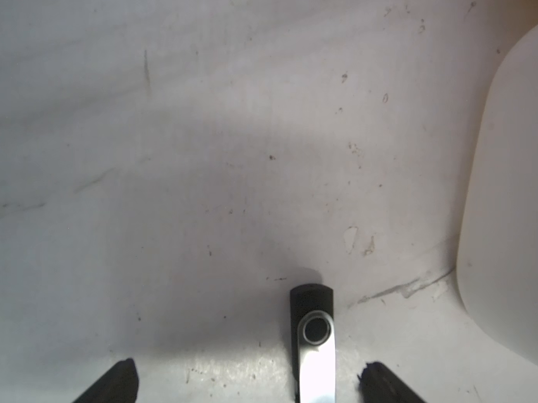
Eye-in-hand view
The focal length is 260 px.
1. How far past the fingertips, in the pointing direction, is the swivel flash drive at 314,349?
0.7 in
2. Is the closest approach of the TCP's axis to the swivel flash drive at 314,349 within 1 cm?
No
